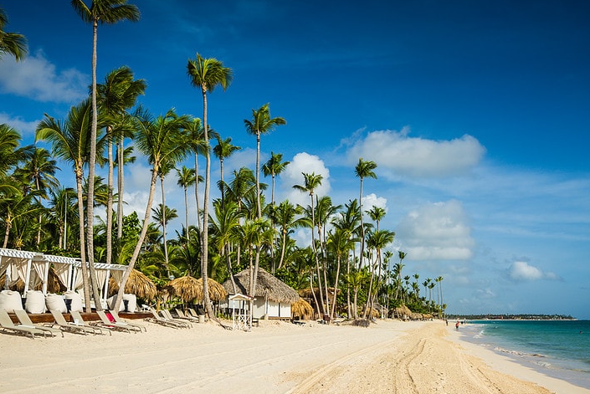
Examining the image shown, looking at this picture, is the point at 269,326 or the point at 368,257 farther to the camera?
the point at 368,257

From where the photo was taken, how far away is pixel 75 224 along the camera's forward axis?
112 ft

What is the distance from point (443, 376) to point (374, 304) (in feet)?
176

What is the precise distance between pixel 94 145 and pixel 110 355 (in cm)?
1055

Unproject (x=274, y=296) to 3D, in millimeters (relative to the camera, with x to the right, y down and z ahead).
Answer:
(-1349, 7006, 32503)

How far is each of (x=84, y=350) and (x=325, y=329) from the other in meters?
19.6

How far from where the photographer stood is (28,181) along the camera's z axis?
1282 inches

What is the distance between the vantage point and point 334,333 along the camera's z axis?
976 inches

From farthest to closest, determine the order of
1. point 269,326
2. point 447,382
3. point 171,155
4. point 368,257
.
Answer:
point 368,257 > point 269,326 > point 171,155 > point 447,382

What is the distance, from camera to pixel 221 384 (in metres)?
7.71

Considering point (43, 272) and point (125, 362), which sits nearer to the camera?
point (125, 362)

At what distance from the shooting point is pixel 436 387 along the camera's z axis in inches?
341

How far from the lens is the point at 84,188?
31.6 meters

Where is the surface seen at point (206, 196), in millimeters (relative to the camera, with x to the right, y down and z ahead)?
(-4668, -10, 25320)

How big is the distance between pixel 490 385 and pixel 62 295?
1565 centimetres

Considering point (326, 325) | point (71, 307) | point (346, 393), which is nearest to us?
point (346, 393)

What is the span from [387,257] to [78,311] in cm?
6538

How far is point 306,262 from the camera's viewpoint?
144 feet

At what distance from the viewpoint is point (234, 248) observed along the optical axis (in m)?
40.8

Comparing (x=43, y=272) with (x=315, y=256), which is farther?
(x=315, y=256)

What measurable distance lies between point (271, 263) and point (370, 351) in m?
28.0

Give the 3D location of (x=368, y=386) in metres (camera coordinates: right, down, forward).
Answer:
(1.37, 3.51, 8.39)

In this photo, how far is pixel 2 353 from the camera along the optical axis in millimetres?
9688
